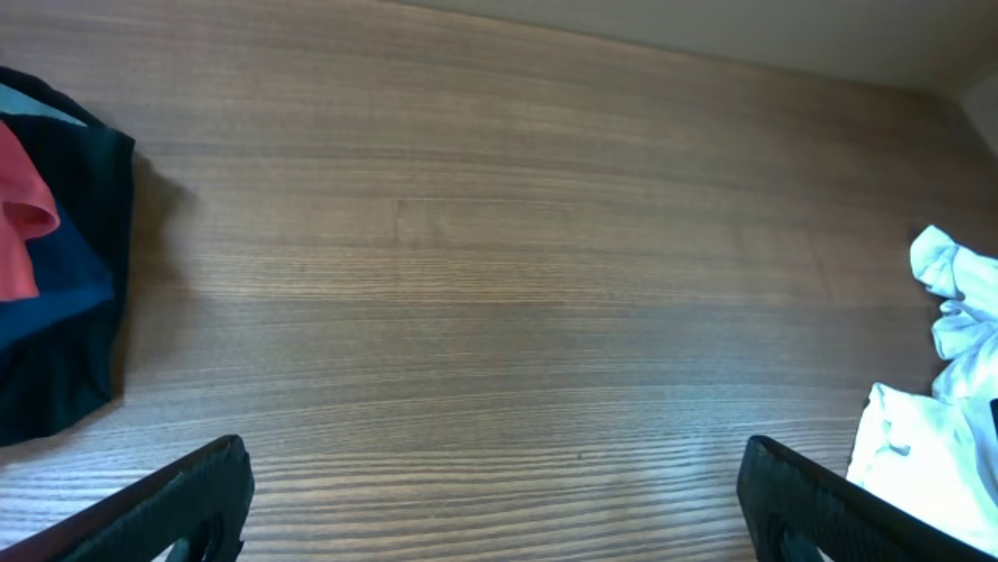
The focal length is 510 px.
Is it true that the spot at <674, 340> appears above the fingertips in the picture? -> yes
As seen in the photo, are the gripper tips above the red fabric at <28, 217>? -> no
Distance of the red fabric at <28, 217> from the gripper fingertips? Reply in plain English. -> roughly 30 centimetres
